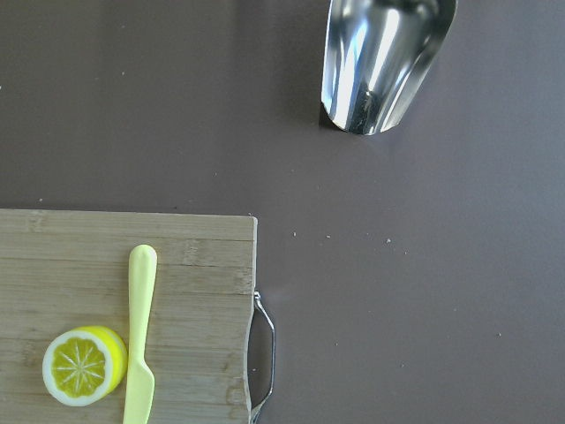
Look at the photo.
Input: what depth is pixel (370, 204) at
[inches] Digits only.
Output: 13.9
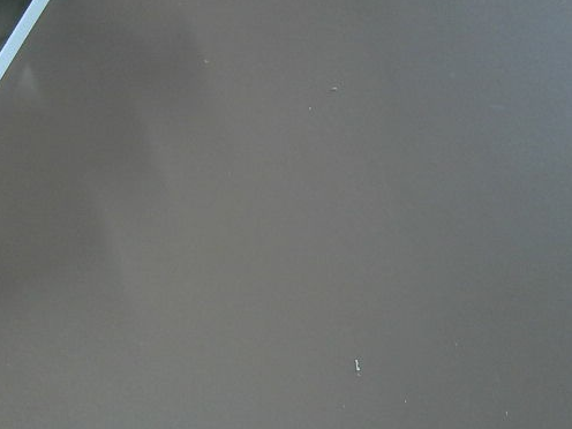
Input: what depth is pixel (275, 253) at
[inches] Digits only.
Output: 14.4
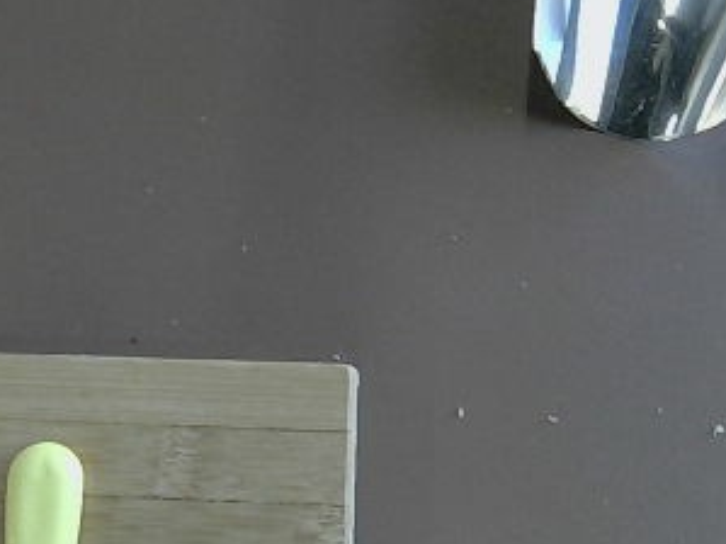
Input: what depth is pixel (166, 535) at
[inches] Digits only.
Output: 13.4
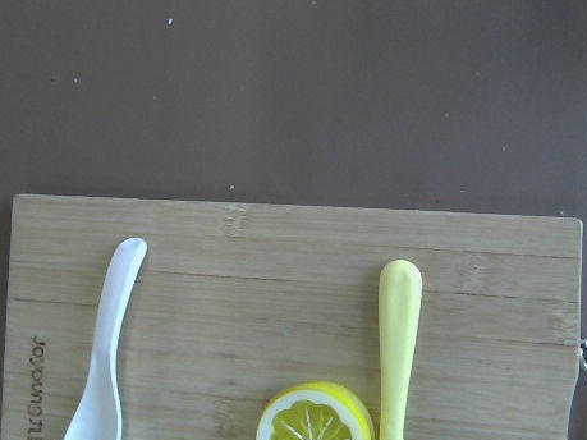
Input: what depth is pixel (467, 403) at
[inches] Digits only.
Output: 12.2
